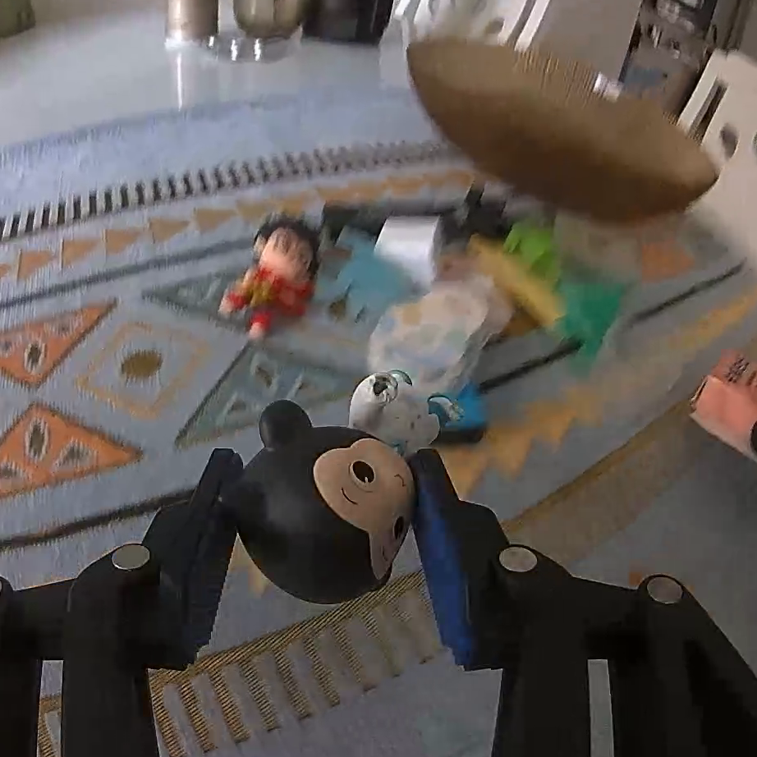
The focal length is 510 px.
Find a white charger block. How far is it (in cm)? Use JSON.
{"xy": [406, 241], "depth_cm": 23.4}
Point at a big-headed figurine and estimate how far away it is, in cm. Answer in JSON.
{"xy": [319, 508], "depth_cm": 9.3}
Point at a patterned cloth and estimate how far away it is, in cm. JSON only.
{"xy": [19, 367], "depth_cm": 19.6}
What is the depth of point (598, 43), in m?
1.257
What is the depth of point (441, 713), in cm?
12.1
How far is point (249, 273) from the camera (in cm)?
22.3
